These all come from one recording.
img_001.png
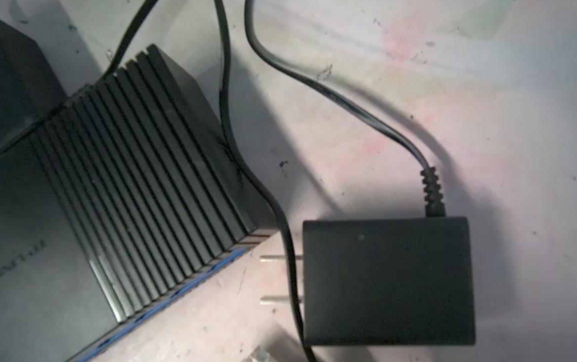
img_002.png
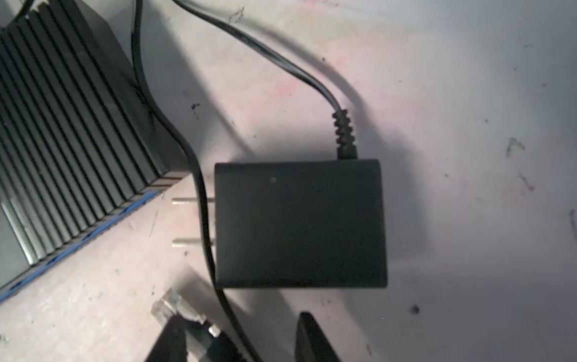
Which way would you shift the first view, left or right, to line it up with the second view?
left

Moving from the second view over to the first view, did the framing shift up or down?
up

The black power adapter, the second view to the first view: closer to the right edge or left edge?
right edge

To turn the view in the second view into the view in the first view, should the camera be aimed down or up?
up

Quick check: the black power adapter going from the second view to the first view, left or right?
right

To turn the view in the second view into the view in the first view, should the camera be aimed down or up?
up

